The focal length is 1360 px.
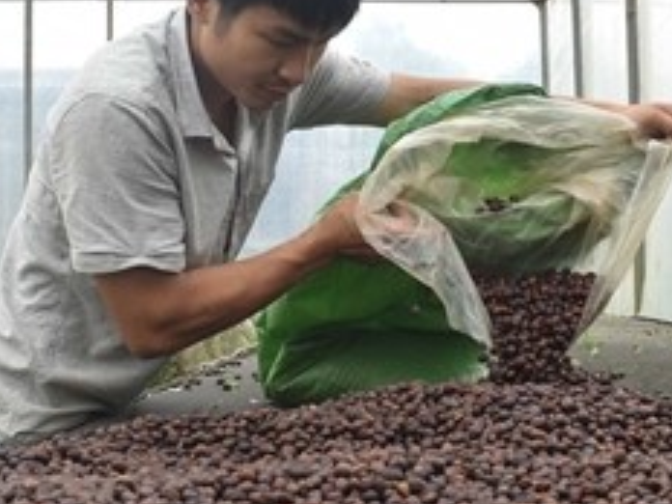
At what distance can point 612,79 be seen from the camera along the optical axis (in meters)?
10.5

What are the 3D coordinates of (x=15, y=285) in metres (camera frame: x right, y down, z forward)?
(-0.66, 0.07, 2.99)

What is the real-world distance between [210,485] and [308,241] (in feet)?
2.66

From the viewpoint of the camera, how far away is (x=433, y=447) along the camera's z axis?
246cm

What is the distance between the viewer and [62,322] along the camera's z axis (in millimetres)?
2966

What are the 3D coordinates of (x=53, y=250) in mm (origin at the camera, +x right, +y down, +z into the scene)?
(-571, -4, 2924)

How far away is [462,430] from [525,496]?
58 centimetres

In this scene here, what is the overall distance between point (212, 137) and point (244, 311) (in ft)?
1.21

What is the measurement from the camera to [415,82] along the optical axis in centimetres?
363

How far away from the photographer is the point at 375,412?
2.75 metres

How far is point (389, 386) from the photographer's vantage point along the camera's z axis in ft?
10.2

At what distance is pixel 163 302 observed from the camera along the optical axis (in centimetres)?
273

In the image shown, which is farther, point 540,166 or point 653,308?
point 653,308

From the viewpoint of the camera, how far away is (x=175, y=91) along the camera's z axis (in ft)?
9.31

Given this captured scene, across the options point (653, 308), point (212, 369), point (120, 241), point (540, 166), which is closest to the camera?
point (120, 241)

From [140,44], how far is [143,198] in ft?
1.14

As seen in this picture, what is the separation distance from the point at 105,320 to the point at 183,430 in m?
0.32

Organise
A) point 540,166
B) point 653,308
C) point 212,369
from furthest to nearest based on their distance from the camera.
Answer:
point 653,308 → point 212,369 → point 540,166

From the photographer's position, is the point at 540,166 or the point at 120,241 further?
the point at 540,166

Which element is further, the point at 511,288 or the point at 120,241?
the point at 511,288

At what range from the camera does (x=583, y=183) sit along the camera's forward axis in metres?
3.15

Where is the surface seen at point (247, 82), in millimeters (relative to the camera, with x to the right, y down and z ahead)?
(-170, -337, 2760)

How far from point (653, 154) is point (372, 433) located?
3.23 feet
